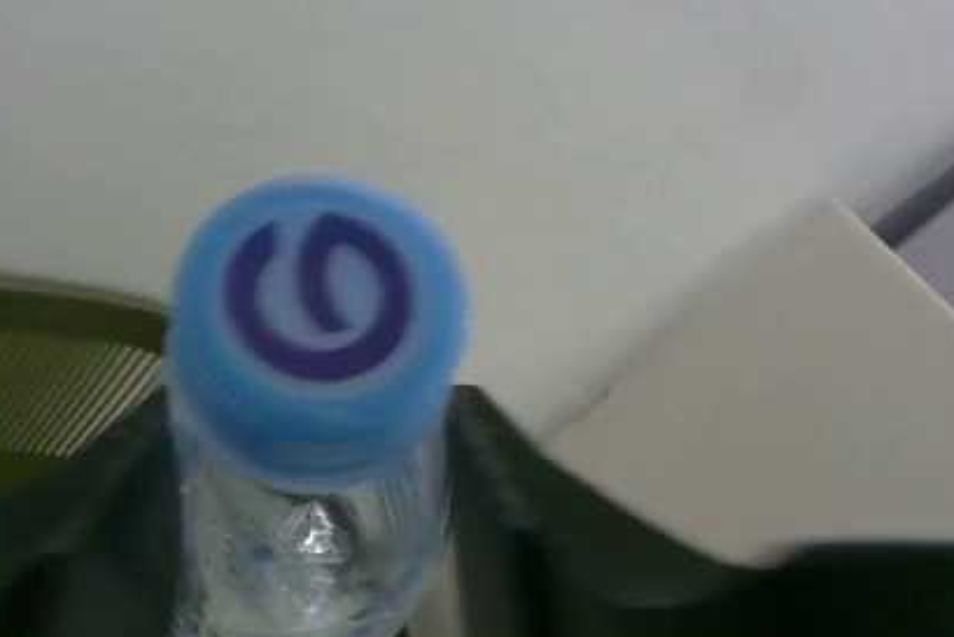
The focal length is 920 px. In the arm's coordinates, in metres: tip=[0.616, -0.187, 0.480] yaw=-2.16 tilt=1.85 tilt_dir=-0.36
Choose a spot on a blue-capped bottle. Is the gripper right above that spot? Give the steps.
Blue-capped bottle: pixel (318, 302)
Where the gripper would land: (318, 404)
Gap right in the picture ~ -0.013 m
Gap up in the picture ~ -0.003 m
Picture right, in the arm's axes = (cos(yaw), sin(yaw)) = (cos(-2.16), sin(-2.16)) = (-0.556, -0.831)
Picture up, in the arm's axes = (-sin(yaw), cos(yaw)) = (0.831, -0.556)
Move = gap right * picture right + gap up * picture up = -0.013 * (-0.556, -0.831) + (-0.003) * (0.831, -0.556) = (0.005, 0.012) m
Target = tip + move = (0.616, -0.187) + (0.005, 0.012) = (0.621, -0.175) m
Length of the move = sqrt(0.005**2 + 0.012**2) = 0.013 m
Lined up (within 0.02 m)? 0.013 < 0.02, so yes
